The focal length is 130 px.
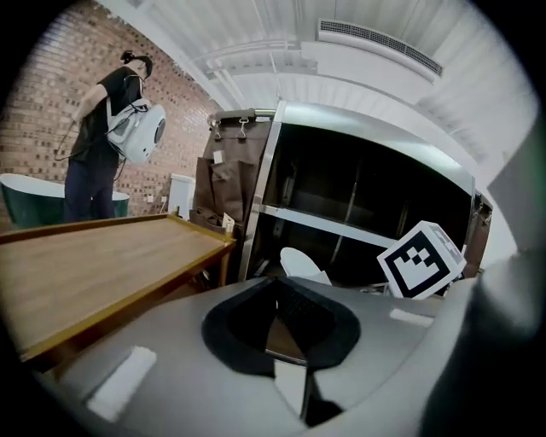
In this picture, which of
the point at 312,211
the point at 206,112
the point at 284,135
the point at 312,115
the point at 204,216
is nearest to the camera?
the point at 312,115

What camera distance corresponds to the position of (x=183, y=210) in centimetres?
178.6

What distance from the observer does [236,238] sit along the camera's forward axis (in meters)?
0.374

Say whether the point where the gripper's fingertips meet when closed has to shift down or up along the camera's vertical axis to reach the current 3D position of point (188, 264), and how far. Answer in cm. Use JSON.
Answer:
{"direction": "down", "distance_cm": 2.8}

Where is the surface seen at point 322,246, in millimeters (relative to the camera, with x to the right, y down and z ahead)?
(295, 177, 728)

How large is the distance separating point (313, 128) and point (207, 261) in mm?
401

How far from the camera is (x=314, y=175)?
70.4cm

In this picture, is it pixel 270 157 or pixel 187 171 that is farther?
pixel 187 171

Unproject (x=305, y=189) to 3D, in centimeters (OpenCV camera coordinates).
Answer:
(18.8, -15.5, 72.4)

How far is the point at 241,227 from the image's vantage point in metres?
0.376

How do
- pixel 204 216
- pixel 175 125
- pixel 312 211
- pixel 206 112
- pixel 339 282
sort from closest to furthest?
pixel 204 216 < pixel 339 282 < pixel 312 211 < pixel 175 125 < pixel 206 112

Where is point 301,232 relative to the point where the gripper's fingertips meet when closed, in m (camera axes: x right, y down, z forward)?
(0.161, 0.043, 0.647)

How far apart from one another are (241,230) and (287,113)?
357 mm

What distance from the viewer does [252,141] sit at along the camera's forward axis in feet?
1.171

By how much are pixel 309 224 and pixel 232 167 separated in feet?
0.837

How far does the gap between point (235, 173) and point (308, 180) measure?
501 millimetres

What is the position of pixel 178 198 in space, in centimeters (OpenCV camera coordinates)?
(-150.0, -28.8, 176.6)

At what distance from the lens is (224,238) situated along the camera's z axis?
0.335 m

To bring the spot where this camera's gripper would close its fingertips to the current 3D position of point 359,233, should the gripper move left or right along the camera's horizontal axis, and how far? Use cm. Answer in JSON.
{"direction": "right", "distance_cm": 22.1}

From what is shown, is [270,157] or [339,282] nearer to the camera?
[270,157]

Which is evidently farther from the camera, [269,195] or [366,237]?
[269,195]

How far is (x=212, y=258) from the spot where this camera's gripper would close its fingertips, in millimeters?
186

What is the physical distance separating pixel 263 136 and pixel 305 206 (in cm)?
47.6

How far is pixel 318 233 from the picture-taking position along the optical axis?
0.733 meters

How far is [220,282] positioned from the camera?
1.213 feet

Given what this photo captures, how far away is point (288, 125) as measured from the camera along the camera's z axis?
0.311 meters

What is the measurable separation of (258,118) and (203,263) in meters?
0.425
